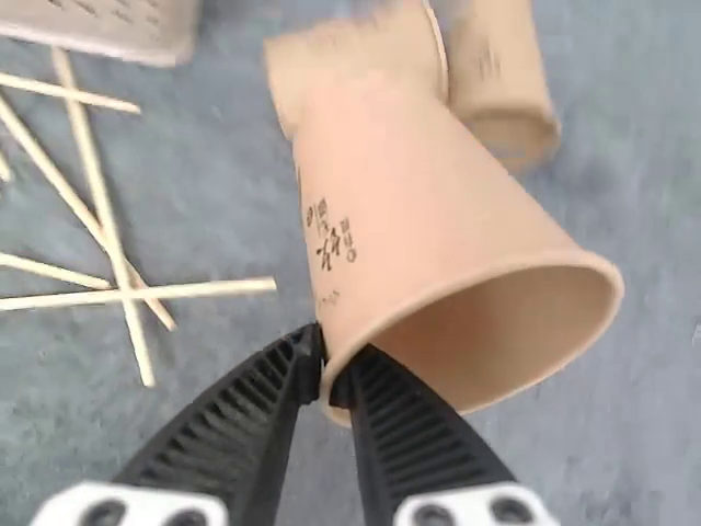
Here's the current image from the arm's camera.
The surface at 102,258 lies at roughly 0.264 m from the camera.
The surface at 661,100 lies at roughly 0.380 m from the camera.
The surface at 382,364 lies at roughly 0.114 m from the camera.
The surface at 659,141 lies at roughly 0.374 m from the camera.
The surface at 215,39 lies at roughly 0.295 m from the camera.
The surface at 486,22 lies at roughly 0.285 m from the camera.
